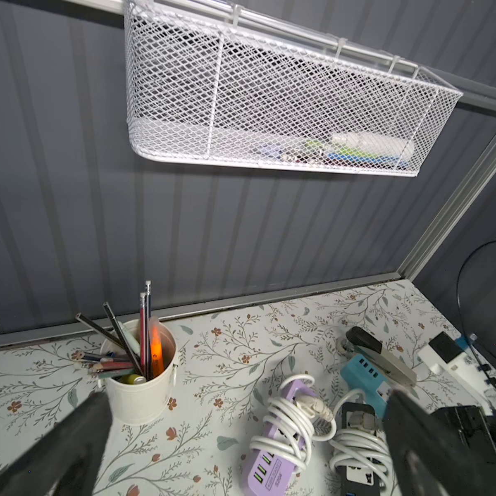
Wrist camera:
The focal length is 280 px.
left/right + up/down from the gripper's centerline to the purple power strip at pixel (266, 469)
Roughly 26 mm to the right and 305 mm down.
Does aligning the hand with the pen cup at pixel (139, 401) involve moving right? (yes/no)
No.
Along the gripper's pointing direction, how far is the fingertip plane from the pen cup at pixel (139, 401)?
Close to 175 mm.
Project the fingertip-to-purple power strip at pixel (266, 469) vector onto the approach axis: how long is it?
Looks like 133 mm.
